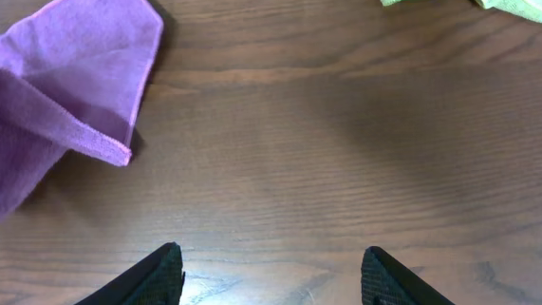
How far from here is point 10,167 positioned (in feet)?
0.931

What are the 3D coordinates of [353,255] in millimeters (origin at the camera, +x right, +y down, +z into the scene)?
(73, 91, 270)

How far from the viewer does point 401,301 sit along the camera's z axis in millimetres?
68

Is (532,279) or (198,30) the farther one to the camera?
(198,30)

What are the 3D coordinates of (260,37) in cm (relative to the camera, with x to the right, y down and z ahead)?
(-1.1, -11.8, 31.9)

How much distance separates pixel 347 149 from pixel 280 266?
12.3cm

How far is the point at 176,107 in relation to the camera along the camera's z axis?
308 millimetres

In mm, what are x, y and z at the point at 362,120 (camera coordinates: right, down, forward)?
(87, -31, 295)

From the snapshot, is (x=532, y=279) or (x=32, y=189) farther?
(x=32, y=189)

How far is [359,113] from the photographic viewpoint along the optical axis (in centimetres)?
29.6

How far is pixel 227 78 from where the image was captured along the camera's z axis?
312 mm

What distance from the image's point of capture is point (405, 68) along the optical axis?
303 mm

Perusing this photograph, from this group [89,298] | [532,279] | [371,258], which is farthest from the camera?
[532,279]

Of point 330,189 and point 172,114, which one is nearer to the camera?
point 330,189

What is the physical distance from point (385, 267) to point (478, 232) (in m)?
0.248

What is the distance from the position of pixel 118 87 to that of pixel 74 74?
0.162ft

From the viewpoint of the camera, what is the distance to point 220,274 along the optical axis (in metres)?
0.273

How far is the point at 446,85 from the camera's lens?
0.298 meters

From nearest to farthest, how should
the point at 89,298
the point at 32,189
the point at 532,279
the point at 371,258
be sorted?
the point at 89,298 → the point at 371,258 → the point at 532,279 → the point at 32,189

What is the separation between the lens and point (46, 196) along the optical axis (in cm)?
29.6

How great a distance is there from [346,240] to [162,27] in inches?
11.05

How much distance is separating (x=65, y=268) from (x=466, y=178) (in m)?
0.378

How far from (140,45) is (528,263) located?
0.416 meters
